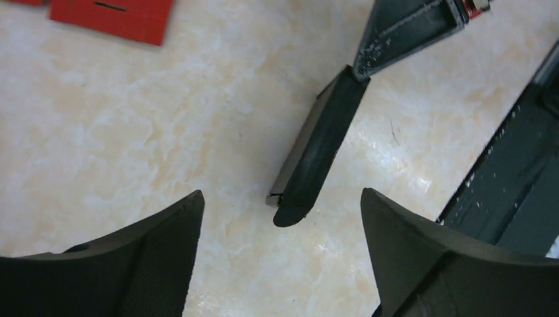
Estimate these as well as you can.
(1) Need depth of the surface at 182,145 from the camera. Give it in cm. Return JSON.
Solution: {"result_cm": 30.6}
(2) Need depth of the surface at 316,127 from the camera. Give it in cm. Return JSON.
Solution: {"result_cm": 23.1}
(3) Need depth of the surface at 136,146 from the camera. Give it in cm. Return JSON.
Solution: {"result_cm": 30.3}
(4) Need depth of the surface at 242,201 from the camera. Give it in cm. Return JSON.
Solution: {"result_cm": 30.5}
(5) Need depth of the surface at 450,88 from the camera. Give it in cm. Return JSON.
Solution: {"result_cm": 33.2}
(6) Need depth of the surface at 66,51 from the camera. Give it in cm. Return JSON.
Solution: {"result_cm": 30.7}
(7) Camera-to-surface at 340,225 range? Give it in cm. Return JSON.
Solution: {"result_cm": 30.9}
